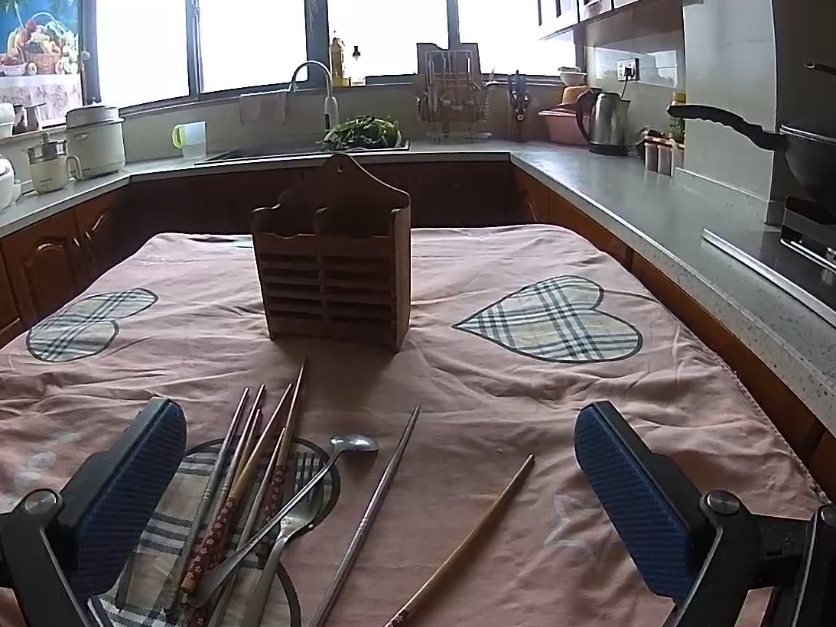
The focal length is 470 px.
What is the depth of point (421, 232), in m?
0.827
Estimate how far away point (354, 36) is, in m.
2.131
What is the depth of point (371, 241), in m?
0.428
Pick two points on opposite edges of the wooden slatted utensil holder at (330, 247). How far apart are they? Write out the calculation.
Actual size ≈ 18.8 cm
Edges: (330, 157), (330, 337)
Apparent size = 337 − 157 = 180 px
